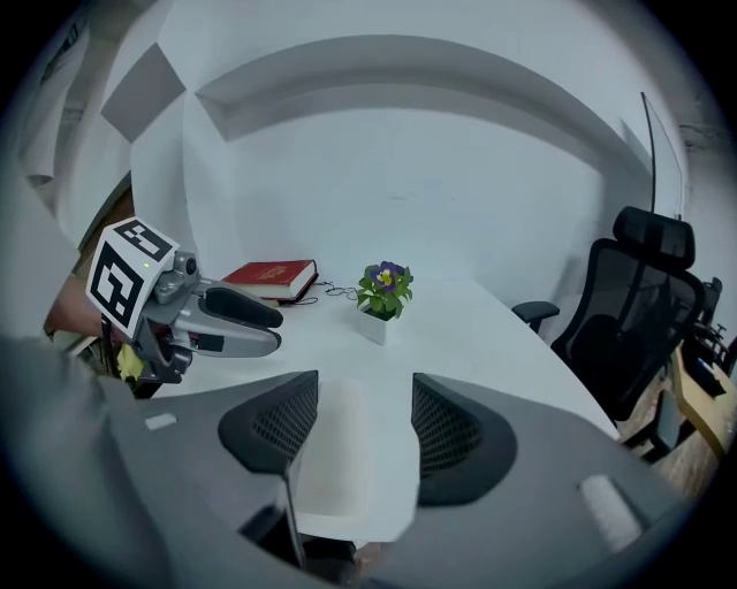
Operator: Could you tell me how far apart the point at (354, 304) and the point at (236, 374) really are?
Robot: My estimate is 32.7 cm.
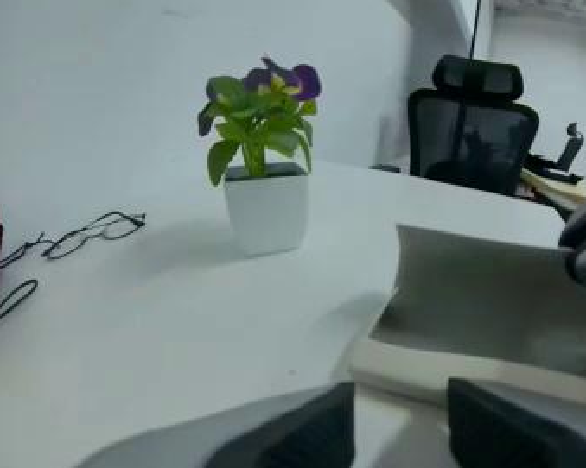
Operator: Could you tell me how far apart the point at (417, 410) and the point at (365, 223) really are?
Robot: My estimate is 21.6 cm.
